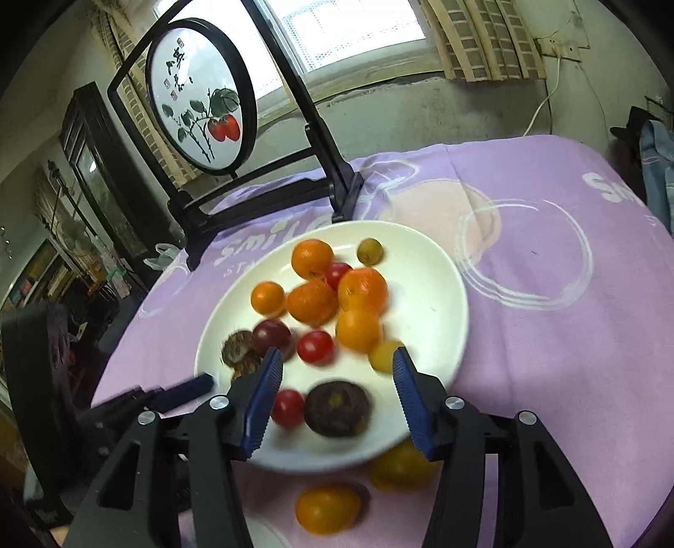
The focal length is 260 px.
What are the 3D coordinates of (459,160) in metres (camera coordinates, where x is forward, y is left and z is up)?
(0.328, -0.182, 0.190)

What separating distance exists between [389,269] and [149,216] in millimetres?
1614

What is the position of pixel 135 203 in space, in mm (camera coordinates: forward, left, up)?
(1128, 1199, 491)

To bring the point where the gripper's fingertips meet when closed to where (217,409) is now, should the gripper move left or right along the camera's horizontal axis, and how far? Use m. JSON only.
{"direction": "left", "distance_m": 0.041}

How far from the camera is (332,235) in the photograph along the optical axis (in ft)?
0.97

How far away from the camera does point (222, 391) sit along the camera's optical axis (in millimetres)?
214

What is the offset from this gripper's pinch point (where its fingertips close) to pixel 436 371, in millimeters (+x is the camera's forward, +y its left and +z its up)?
(24, -62, -18)

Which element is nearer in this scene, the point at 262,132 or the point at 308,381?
the point at 308,381

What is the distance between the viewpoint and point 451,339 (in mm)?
159

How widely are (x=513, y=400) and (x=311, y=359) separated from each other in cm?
15.0

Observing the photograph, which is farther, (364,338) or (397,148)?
(397,148)

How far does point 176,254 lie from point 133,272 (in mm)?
846

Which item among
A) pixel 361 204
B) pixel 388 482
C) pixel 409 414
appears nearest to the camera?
pixel 409 414

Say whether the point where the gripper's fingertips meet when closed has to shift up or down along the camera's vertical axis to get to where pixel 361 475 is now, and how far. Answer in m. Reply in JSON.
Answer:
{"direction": "down", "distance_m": 0.090}

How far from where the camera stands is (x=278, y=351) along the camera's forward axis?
117 millimetres

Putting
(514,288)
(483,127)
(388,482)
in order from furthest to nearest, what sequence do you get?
1. (483,127)
2. (514,288)
3. (388,482)

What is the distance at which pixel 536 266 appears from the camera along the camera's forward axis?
17.9cm

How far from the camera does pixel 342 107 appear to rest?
783mm

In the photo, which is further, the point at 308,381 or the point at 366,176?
the point at 366,176

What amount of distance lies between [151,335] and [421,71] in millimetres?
1027

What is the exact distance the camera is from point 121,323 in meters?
1.37

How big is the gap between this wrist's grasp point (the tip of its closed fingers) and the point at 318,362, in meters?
0.07

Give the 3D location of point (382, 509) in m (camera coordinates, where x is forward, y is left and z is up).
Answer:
(0.119, -0.028, -0.142)

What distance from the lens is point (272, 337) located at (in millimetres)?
209

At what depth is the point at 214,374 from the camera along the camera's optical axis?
227mm

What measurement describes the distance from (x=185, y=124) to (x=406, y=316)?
1.519ft

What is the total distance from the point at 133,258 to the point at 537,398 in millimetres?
2063
